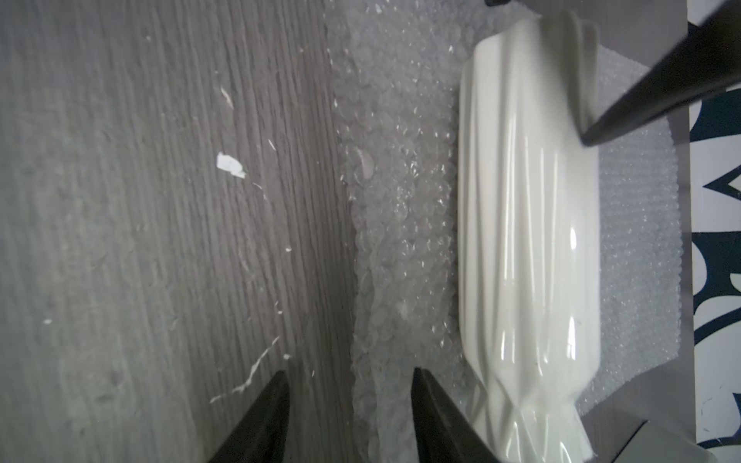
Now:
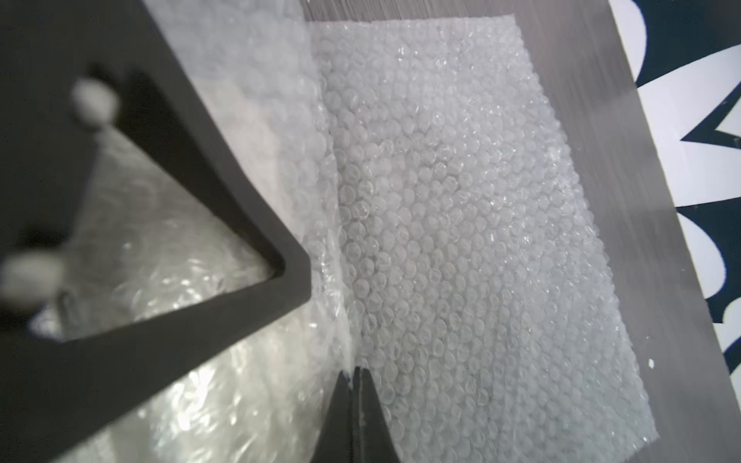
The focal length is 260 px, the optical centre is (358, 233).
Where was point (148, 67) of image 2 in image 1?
moved
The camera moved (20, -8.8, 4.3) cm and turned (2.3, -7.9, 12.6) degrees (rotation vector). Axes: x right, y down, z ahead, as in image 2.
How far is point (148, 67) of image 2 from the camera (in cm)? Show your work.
In image 1: it moved, so can't triangulate
Depth by eye: about 4.7 cm
